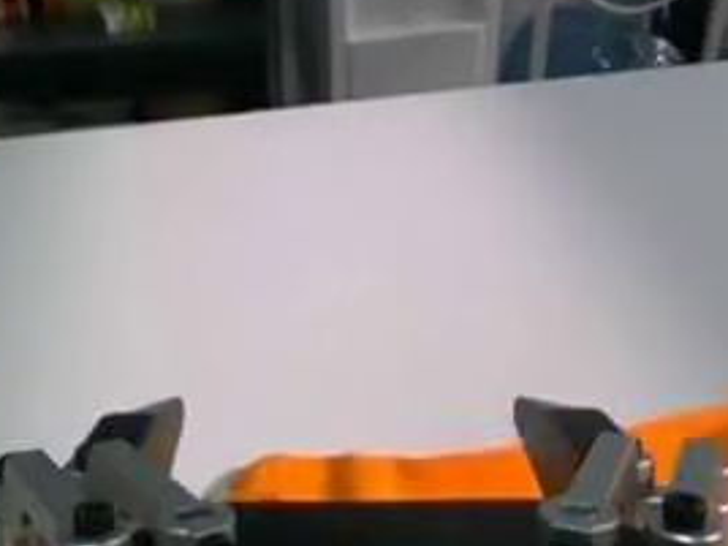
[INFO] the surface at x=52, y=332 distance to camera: 13.2 inches
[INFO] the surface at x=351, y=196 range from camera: 16.2 inches
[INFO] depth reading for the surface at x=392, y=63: 58.2 inches
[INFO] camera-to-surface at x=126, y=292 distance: 13.9 inches
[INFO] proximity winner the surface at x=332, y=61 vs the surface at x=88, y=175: The surface at x=88, y=175
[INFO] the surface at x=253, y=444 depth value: 11.4 inches
